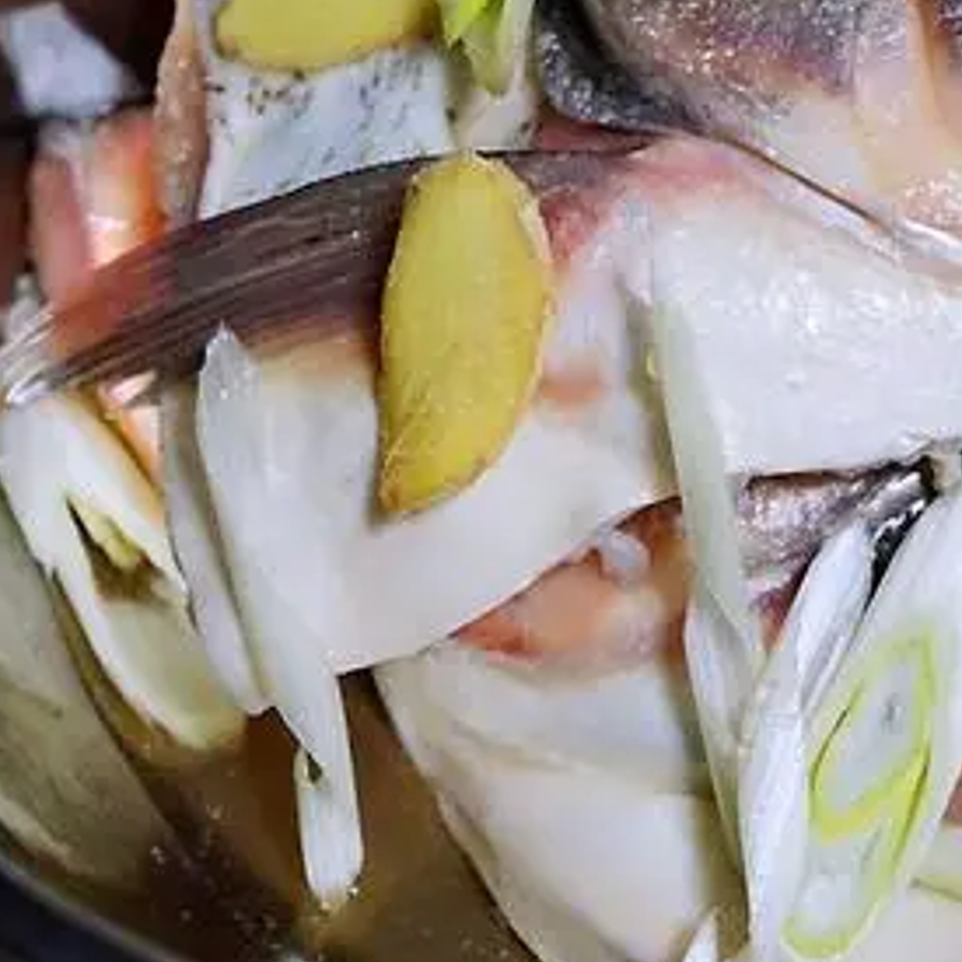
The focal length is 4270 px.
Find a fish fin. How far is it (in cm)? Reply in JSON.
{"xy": [229, 281], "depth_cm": 50.8}
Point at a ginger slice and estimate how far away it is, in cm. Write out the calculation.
Pixel: (460, 327)
Edges: (428, 505), (487, 159)
Apparent size = sqrt((487 - 428)^2 + (505 - 159)^2) = 351 px
Physical size: about 4.1 cm
Distance = focal length * physical size / apparent size = 4270 * 4.1 / 351 = 49.9 cm
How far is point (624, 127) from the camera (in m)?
0.51
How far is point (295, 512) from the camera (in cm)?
50.6
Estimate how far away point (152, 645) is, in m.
0.53
